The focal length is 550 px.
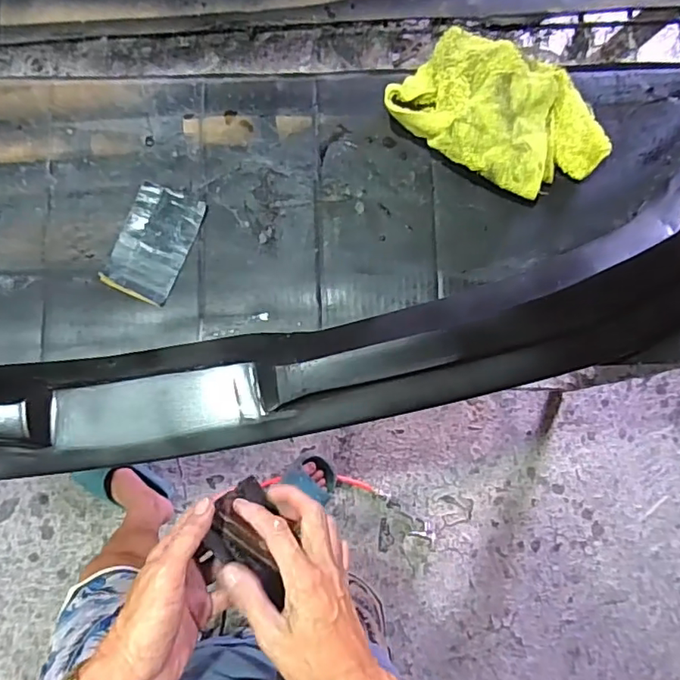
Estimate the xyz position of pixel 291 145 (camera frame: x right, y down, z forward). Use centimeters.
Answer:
(-5.1, -20.5, 57.9)

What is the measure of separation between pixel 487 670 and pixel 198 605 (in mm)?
1152

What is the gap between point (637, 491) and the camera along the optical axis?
1382 millimetres

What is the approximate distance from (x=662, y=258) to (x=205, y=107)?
19.15 inches

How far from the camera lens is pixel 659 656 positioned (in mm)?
1339

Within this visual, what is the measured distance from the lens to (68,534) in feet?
4.084

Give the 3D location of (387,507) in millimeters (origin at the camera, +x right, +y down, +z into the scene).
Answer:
(112, 398, 1306)

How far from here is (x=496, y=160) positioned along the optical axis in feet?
1.741

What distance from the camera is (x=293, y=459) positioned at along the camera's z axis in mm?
1294

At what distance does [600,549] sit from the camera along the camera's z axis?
1.358 meters

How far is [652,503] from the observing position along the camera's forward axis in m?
1.384

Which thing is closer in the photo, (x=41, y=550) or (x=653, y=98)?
(x=653, y=98)

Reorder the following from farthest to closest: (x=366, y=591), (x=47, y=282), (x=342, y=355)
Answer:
(x=366, y=591), (x=47, y=282), (x=342, y=355)

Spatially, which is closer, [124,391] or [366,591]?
[124,391]

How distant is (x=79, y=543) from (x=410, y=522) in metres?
0.758

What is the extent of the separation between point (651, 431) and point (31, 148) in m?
1.456

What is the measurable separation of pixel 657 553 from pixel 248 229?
1.368m

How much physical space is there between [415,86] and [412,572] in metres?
1.103

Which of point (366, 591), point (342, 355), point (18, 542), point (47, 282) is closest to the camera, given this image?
point (342, 355)

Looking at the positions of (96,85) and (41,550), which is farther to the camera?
(41,550)

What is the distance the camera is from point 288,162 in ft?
1.891

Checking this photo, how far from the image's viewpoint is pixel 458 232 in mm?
568

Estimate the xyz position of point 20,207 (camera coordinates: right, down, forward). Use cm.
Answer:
(-32.6, -13.6, 56.2)
